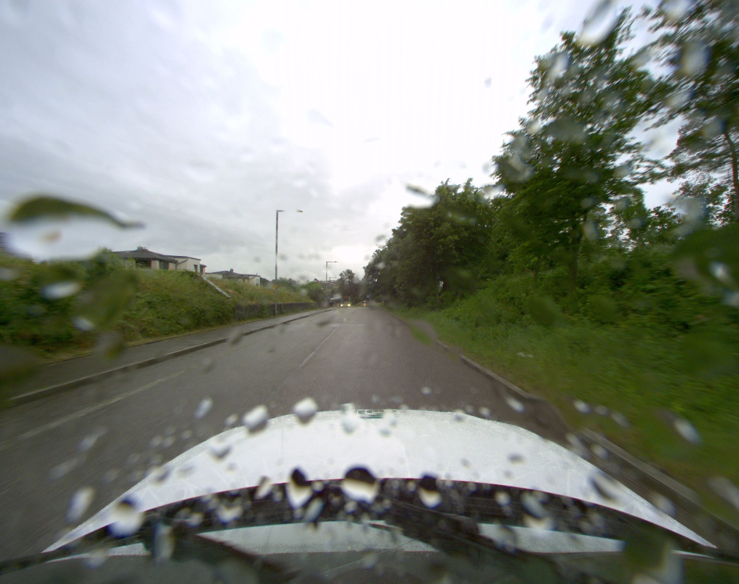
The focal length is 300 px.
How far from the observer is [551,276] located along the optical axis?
11.5 meters

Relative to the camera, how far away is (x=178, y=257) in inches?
1547

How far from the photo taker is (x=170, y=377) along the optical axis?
5.81 m

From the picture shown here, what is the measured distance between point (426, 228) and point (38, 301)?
17281mm

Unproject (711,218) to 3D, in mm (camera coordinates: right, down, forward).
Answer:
(59822, -12607, 52706)

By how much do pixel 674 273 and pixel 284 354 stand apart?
29.7 feet

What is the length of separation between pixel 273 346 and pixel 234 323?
7.37 m

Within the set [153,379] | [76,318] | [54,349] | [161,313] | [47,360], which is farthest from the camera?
[161,313]

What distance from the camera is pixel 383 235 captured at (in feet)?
183

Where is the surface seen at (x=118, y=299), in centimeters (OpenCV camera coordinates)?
(-805, 24, 957)

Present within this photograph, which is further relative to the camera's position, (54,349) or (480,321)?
(480,321)

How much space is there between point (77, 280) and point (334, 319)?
548 inches

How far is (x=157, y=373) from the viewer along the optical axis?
5960 millimetres

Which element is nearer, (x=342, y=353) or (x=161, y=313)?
(x=342, y=353)

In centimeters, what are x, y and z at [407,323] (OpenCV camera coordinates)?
(204, 166, 1605)

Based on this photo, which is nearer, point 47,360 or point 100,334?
point 47,360

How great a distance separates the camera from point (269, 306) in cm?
2238

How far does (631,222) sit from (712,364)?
75.6 feet

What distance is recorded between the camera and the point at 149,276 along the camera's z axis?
43.2 feet

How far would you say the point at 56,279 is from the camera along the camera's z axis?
713cm

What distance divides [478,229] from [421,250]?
4.55m

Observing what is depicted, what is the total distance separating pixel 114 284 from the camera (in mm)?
9957

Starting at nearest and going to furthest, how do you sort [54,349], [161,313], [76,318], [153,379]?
[153,379], [54,349], [76,318], [161,313]
